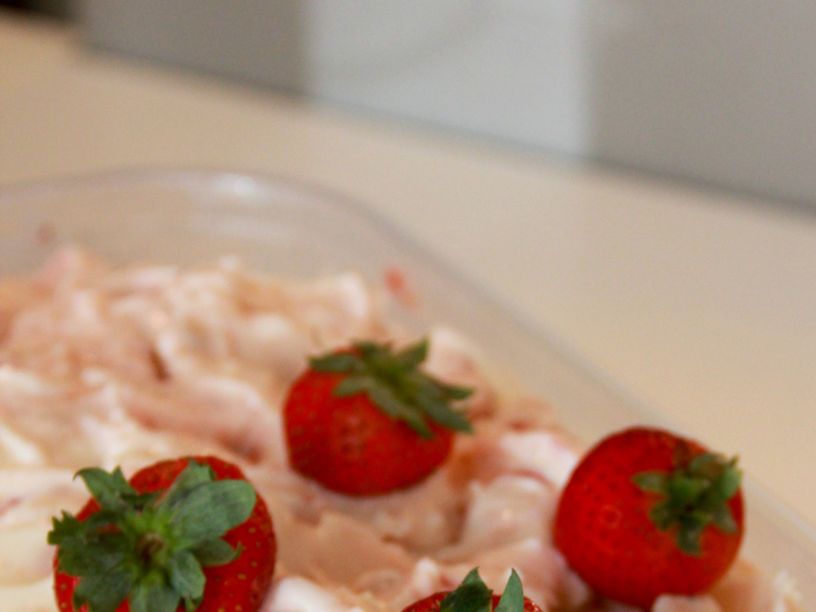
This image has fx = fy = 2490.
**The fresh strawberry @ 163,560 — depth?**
about 349 mm

